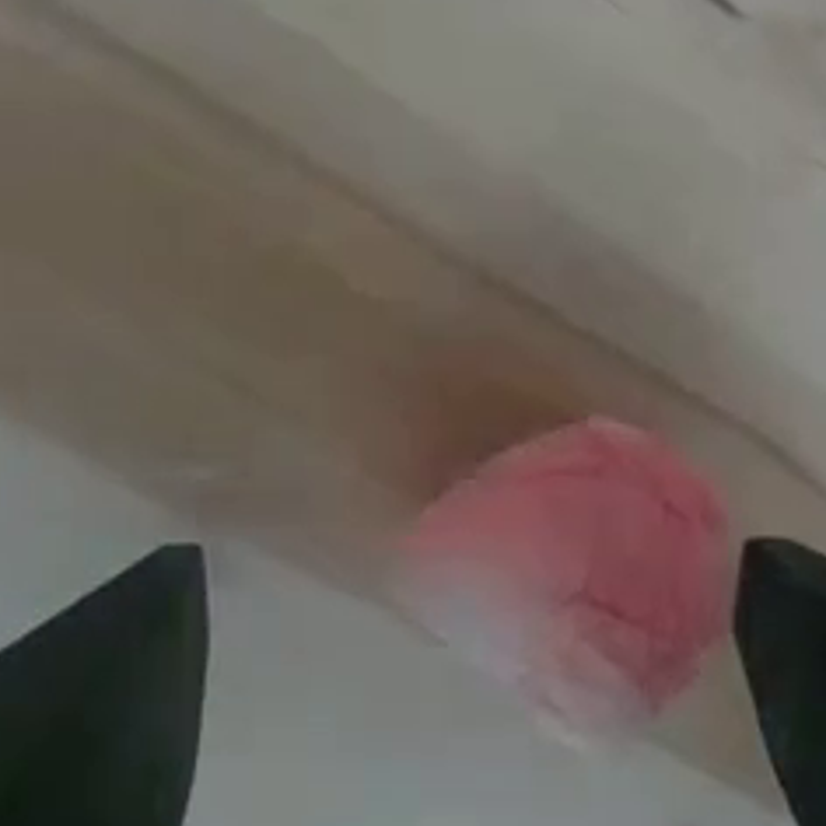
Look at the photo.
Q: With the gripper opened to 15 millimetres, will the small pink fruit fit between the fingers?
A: No
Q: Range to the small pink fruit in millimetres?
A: Approximately 100 millimetres
